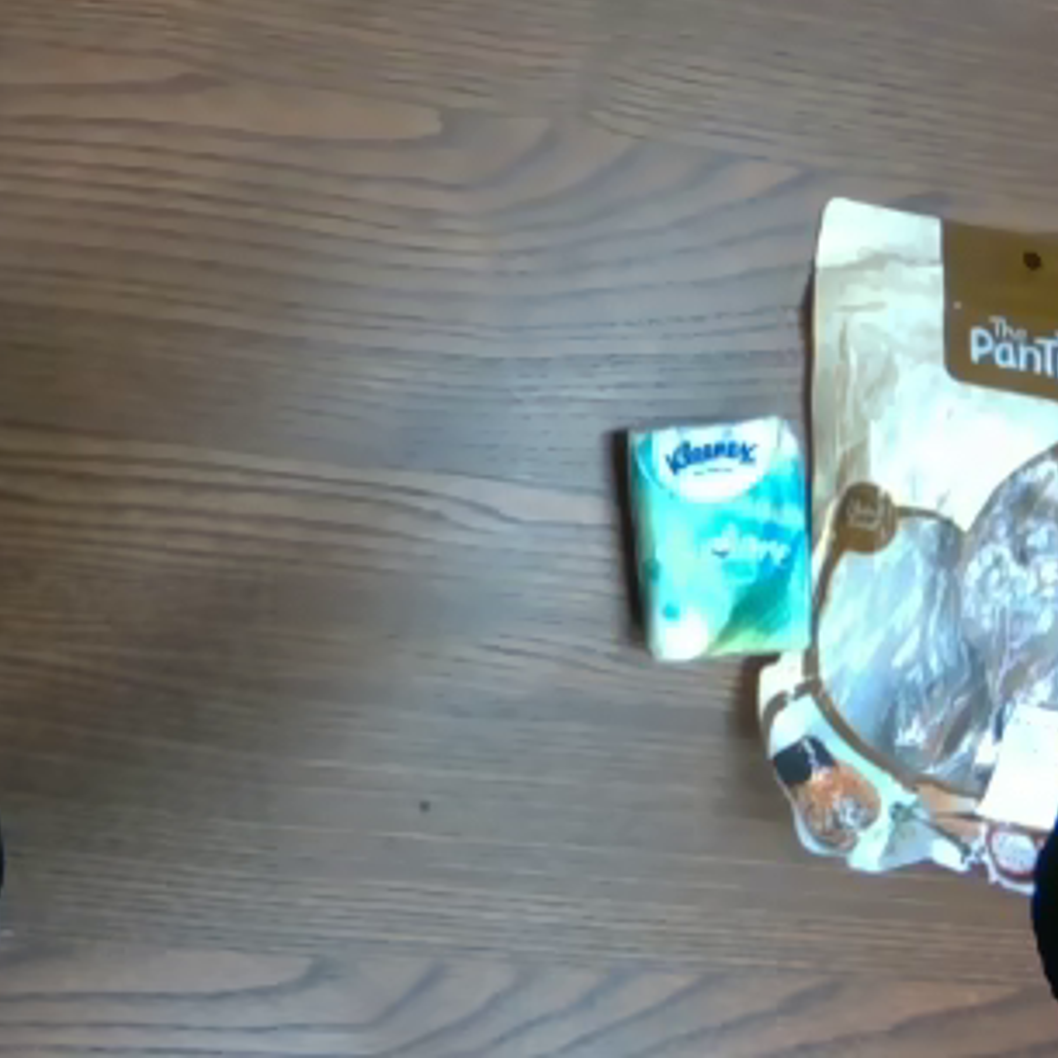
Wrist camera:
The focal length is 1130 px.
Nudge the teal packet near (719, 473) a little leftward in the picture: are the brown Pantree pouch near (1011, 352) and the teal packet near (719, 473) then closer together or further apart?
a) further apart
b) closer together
a

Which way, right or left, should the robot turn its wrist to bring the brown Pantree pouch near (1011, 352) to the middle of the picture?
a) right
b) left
a

